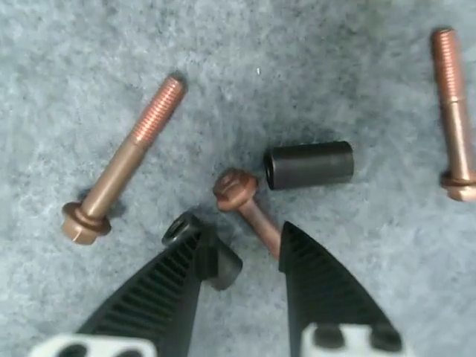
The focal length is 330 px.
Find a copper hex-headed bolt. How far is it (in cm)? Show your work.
Position in the image: (458, 180)
Opposite edges: (448, 28), (459, 200)
Size in pixels = √((459 − 448)² + (200 − 28)²) = 172 px
Actual size ≈ 7.4 cm
Distance = focal length × actual size ÷ size in pixels = 330 × 7.4 ÷ 172 = 14.2 cm
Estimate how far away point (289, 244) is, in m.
0.115
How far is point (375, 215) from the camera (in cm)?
16.5
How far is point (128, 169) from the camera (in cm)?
13.3
